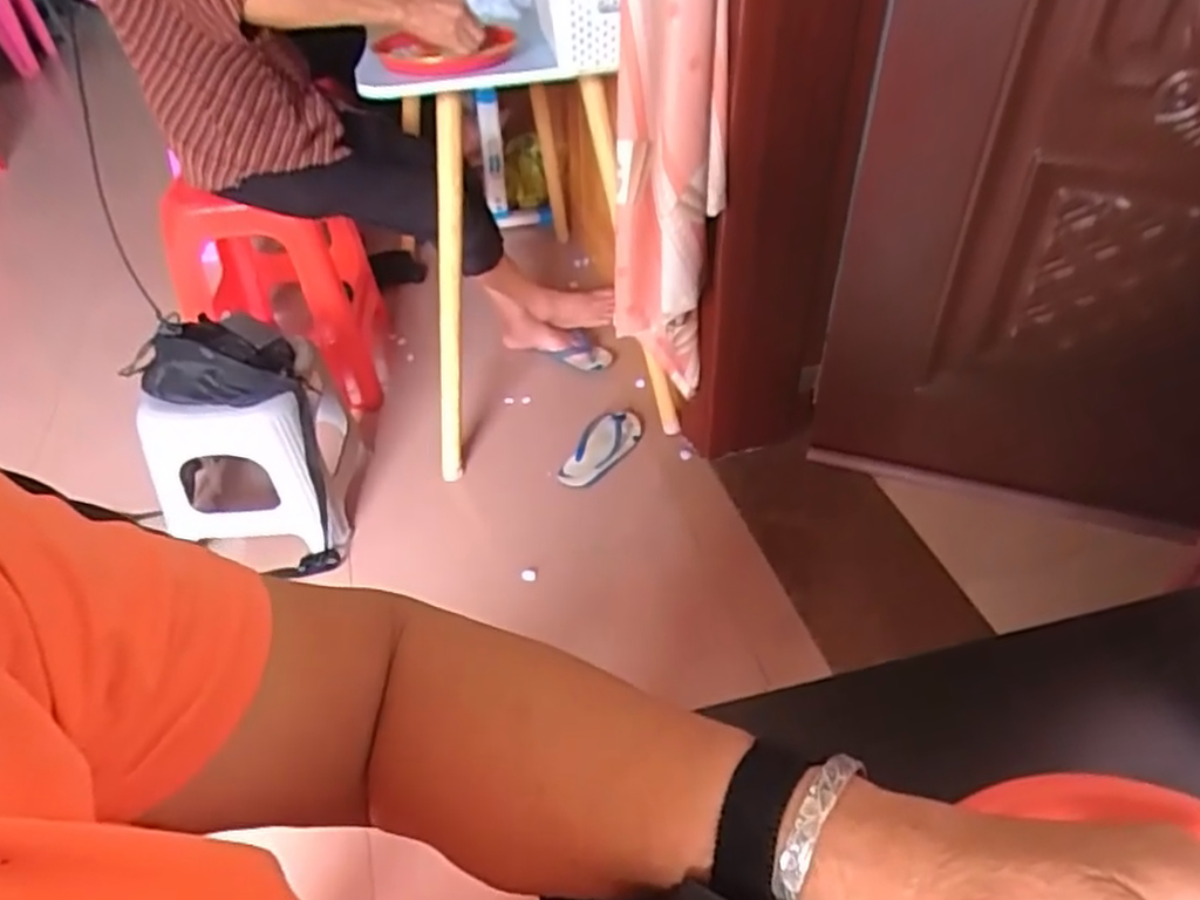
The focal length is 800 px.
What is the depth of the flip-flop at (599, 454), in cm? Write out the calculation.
Opposite edges: (561, 483), (636, 413)
True size ≈ 20.9 cm
Size in pixels = √((636 - 561)² + (483 - 413)²) = 103 px
Distance = focal length · true size / size in pixels = 800 · 20.9 / 103 = 162.3 cm
